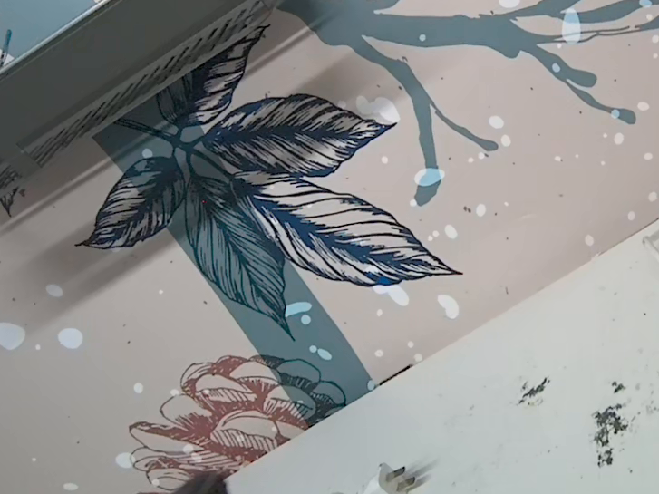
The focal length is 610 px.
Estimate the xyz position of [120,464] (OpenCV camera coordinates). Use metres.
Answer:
(-0.205, 0.214, 0.817)

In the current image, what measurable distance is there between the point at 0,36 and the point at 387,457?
1.670ft

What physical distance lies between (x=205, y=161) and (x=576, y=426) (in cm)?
43.6

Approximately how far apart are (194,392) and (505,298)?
0.349 meters

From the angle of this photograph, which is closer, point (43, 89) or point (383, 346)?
point (43, 89)

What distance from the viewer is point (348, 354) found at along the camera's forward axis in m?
0.712

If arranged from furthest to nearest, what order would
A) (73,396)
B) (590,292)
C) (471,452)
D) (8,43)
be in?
(73,396), (8,43), (590,292), (471,452)

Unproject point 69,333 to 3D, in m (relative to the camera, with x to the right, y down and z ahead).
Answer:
(-0.247, 0.075, 0.775)

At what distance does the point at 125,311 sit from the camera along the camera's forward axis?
0.754 meters

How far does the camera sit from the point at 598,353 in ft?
1.488

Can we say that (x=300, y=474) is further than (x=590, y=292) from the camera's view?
Yes

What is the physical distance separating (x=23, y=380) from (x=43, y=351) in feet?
0.131

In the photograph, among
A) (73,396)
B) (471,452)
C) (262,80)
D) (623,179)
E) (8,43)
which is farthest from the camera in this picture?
(73,396)

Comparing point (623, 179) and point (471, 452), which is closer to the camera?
point (471, 452)

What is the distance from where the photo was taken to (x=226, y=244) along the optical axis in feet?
2.305

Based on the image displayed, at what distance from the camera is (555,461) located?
1.323 ft

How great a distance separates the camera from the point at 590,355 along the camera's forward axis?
0.458 metres

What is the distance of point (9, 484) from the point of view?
2.800 feet

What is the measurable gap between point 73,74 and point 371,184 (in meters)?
0.266

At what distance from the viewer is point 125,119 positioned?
68.0cm

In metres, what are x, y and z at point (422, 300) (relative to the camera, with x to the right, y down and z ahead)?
(0.103, 0.053, 0.670)

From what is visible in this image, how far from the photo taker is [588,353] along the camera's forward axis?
46.3 cm

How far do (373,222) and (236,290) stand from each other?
160mm
